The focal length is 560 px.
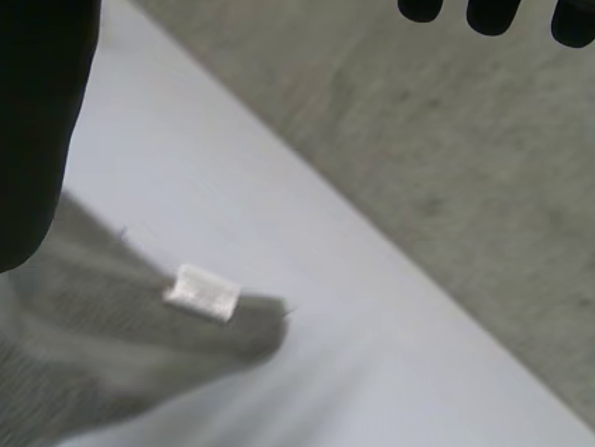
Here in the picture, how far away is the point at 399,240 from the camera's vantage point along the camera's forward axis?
703 millimetres

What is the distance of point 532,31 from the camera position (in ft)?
1.912

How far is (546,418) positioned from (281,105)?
0.496 meters

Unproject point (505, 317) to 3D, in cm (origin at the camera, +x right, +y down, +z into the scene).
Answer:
(24.9, 11.3, 65.6)

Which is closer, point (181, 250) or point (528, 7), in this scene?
point (181, 250)

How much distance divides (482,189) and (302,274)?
0.258 meters

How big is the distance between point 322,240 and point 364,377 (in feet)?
0.585

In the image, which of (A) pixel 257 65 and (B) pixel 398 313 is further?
(A) pixel 257 65

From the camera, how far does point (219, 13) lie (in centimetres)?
76.9

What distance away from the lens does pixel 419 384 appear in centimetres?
49.4

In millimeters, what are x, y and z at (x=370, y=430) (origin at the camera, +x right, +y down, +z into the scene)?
(54, 153, 410)

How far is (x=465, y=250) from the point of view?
0.664 m

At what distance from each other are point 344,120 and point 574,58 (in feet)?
0.898

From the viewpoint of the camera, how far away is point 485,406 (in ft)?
1.742

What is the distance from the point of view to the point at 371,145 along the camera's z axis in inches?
27.46

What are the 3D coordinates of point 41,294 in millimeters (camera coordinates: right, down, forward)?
(-154, 42, 341)

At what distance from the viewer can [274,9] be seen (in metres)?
0.727

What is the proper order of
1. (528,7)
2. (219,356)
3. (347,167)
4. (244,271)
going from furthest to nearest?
(347,167) > (528,7) > (244,271) > (219,356)

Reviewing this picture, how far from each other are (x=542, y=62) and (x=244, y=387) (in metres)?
0.462

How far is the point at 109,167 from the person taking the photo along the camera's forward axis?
18.62 inches

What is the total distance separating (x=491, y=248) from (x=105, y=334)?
0.463 metres

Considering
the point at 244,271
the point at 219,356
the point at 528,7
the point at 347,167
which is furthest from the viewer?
the point at 347,167

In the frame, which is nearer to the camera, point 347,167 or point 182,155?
point 182,155
